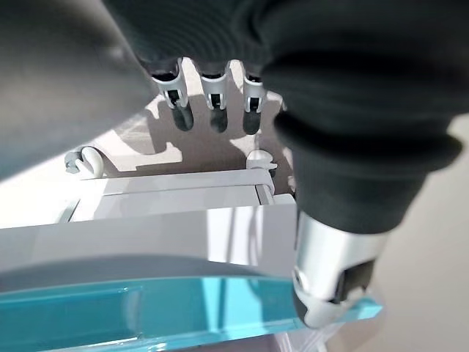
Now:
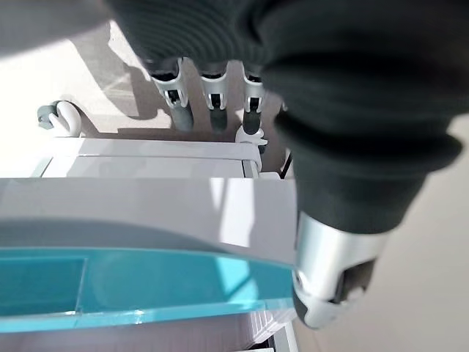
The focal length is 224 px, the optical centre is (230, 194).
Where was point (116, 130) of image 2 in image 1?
[134, 168]
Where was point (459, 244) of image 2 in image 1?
out of view
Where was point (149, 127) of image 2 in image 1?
[164, 163]
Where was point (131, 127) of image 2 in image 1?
[148, 164]
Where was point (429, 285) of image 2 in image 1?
[460, 298]
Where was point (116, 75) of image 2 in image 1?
[134, 120]
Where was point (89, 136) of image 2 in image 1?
[111, 176]
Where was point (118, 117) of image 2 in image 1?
[136, 156]
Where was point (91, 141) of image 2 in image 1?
[113, 181]
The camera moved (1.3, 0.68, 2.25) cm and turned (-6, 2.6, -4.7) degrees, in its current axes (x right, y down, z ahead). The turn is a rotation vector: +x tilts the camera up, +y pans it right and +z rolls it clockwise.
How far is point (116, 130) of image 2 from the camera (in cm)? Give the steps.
In image 1: (134, 168)
Lens distortion: small
With the camera's turn undone = (134, 168) rotated by (6, -2.6, 4.7) degrees = (123, 134)
Parallax in x = 123 - 116 = 7 px, too small to triangulate
Depth by eye ~ 77.4 cm
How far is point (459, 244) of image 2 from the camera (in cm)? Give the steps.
In image 1: out of view, so can't triangulate
Depth by eye ~ 34.0 cm
